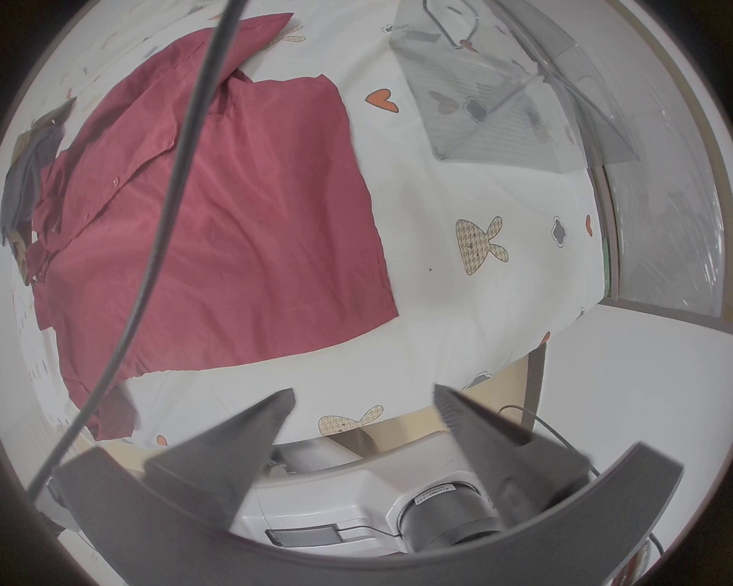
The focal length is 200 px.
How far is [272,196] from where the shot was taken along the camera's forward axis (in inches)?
5.33

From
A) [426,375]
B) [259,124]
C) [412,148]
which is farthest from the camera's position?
[426,375]

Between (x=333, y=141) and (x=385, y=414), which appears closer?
(x=333, y=141)

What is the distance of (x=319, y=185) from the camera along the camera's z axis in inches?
5.72

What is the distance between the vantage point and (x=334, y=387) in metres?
0.190

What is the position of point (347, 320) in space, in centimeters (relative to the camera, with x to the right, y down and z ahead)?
(-1.7, 2.4, 17.3)

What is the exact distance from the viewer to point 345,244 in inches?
6.36

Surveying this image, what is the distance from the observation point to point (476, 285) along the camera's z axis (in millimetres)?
204

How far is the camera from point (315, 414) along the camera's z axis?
0.192 m

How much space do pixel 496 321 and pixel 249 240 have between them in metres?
0.276

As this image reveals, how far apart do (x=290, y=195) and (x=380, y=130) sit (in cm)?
11.7

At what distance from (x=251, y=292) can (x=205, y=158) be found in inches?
5.21

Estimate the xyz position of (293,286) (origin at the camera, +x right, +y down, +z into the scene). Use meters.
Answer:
(-0.058, -0.005, 0.152)

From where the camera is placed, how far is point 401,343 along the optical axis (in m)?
0.195

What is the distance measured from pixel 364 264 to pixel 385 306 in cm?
4.3

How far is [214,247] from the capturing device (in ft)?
0.449

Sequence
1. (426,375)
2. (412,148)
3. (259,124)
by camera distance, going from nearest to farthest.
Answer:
(259,124), (412,148), (426,375)

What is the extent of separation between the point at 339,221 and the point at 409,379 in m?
0.175

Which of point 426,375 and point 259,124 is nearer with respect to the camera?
point 259,124

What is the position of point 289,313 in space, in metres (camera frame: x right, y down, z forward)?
(-0.063, 0.016, 0.155)

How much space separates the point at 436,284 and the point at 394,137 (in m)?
0.156

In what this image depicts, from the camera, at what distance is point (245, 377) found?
0.556 ft

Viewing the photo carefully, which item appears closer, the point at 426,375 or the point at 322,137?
the point at 322,137
